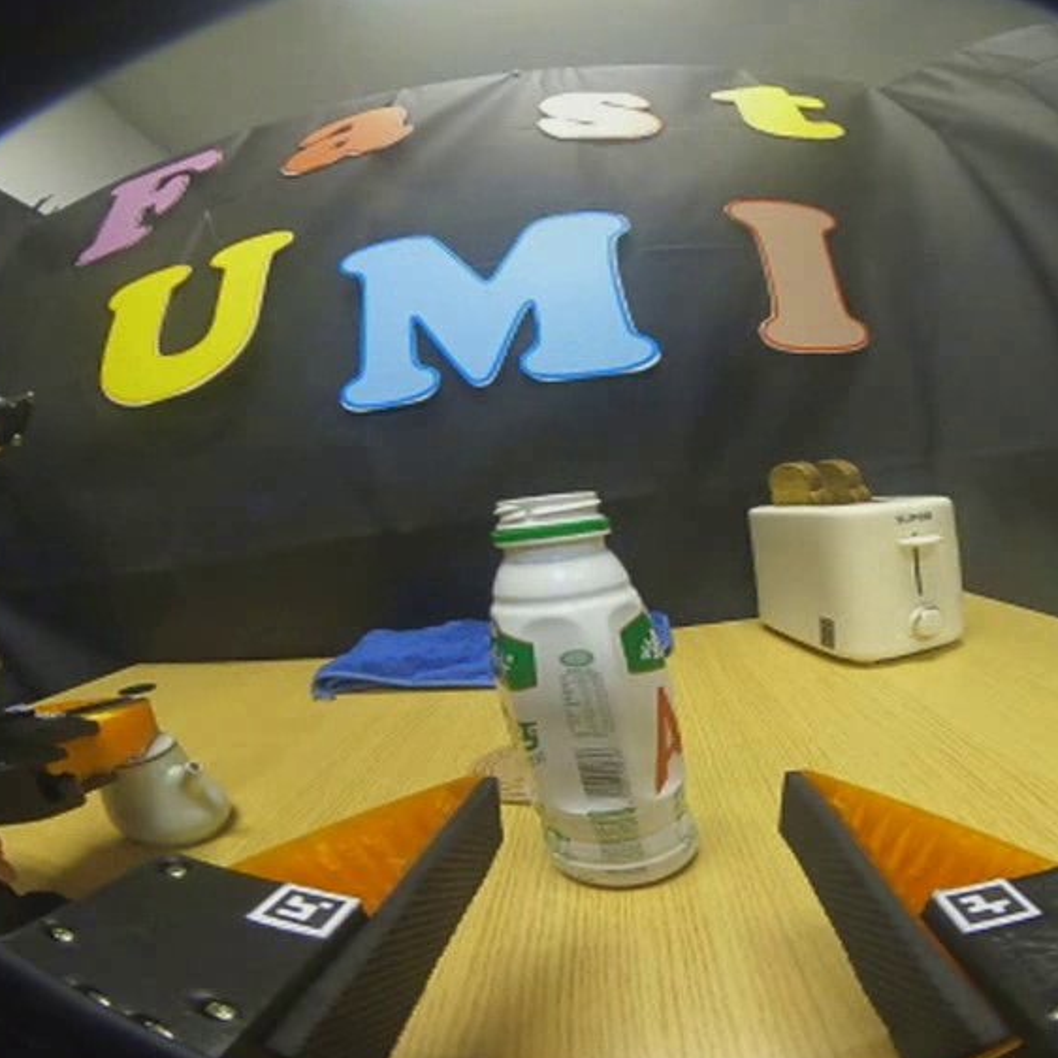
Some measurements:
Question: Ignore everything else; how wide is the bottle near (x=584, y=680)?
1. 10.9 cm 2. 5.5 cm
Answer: 2

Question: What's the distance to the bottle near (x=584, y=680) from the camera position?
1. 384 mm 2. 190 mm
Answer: 2

